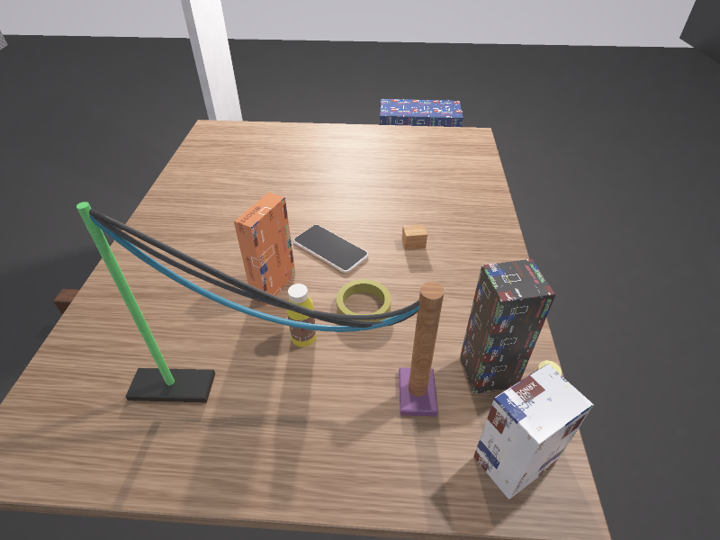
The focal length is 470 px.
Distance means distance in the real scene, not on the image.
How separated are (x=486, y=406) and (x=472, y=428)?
46 mm

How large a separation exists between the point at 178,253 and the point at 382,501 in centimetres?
40.7

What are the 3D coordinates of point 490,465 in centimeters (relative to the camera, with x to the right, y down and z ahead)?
(17.3, 26.0, 62.6)

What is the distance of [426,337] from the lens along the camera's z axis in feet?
2.012

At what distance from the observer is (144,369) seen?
2.457 feet

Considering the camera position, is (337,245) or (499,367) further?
(337,245)

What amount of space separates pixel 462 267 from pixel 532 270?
12.42 inches

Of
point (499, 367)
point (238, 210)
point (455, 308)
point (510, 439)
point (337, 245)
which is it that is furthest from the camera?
point (238, 210)

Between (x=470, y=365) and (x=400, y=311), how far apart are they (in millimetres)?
202

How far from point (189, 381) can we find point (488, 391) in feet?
1.526

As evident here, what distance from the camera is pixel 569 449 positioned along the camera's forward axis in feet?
2.186

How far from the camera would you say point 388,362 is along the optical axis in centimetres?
77.6

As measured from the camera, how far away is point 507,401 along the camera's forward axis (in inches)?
21.61

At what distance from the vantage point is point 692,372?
6.164 feet

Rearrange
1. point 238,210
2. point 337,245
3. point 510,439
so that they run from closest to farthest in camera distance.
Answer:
point 510,439
point 337,245
point 238,210

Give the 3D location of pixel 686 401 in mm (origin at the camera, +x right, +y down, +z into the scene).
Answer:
(1235, 499, 1782)

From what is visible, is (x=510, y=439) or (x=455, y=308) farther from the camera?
(x=455, y=308)

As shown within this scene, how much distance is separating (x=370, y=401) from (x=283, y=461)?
6.02 inches

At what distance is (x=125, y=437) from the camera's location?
2.235 feet

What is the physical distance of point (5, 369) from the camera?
1898 millimetres

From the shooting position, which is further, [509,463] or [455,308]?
[455,308]

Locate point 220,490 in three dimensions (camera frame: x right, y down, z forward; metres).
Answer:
(-0.186, 0.294, 0.626)

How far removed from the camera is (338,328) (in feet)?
2.054
